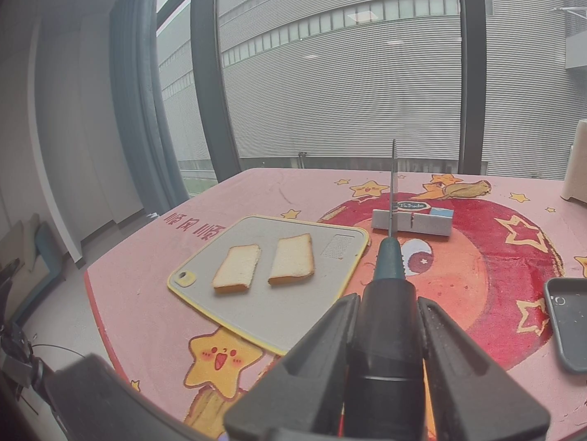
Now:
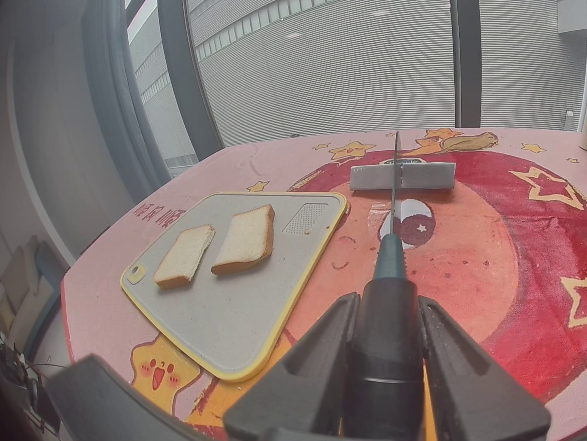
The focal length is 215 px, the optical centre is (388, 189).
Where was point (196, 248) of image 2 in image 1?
[249, 263]
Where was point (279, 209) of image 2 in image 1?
[315, 237]
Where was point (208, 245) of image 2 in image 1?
[258, 261]
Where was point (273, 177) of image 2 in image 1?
[303, 207]
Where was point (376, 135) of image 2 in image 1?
[388, 174]
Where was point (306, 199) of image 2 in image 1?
[335, 230]
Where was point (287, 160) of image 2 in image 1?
[312, 191]
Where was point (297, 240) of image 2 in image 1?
[333, 263]
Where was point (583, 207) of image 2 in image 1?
[548, 250]
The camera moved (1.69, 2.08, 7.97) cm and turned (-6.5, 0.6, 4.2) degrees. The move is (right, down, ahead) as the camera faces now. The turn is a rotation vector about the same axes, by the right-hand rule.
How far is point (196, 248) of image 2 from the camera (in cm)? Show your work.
In image 1: (249, 263)
Lens distortion: too large to triangulate
Estimated depth ≈ 16.6 cm
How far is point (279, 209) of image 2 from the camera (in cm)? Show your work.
In image 1: (315, 237)
Lens distortion: too large to triangulate
Estimated depth ≈ 23.4 cm
